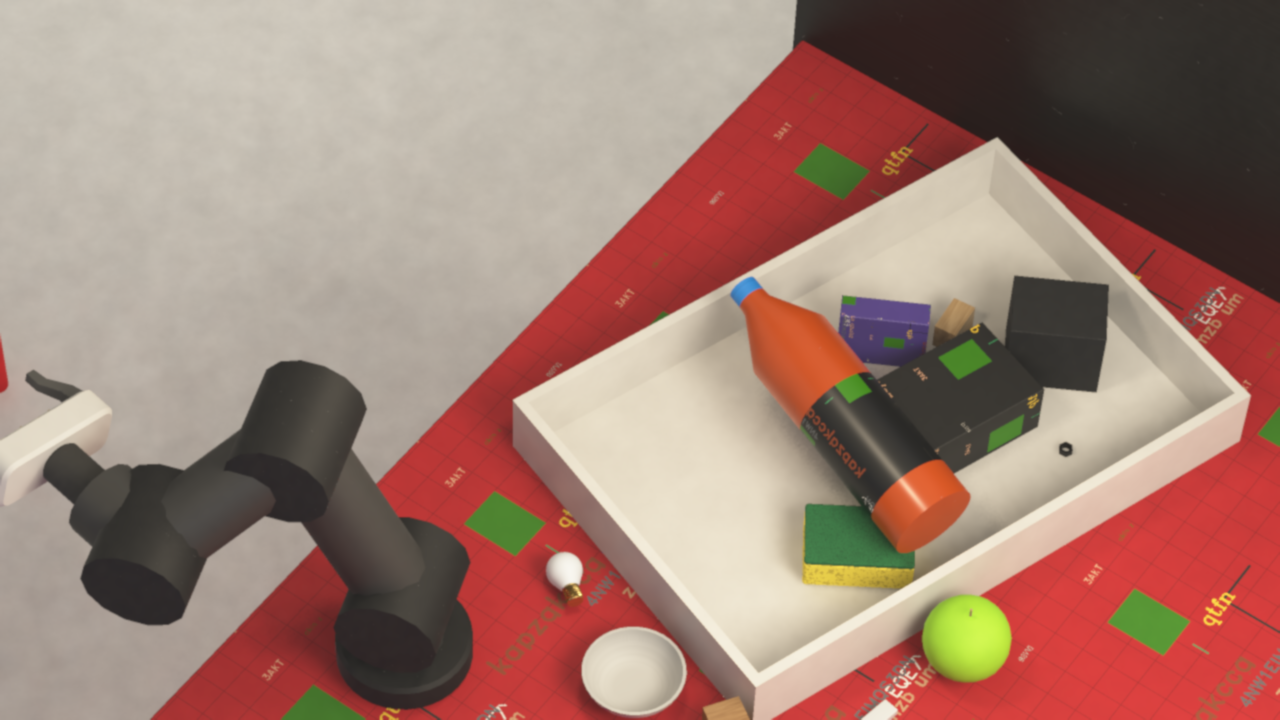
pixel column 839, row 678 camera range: 380 cm
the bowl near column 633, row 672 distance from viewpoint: 379 cm
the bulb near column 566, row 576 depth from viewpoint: 383 cm
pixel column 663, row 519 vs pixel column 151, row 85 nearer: Pixel column 663, row 519
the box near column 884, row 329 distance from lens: 398 cm
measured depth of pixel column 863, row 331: 398 cm
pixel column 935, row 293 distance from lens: 408 cm
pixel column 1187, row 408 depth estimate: 400 cm
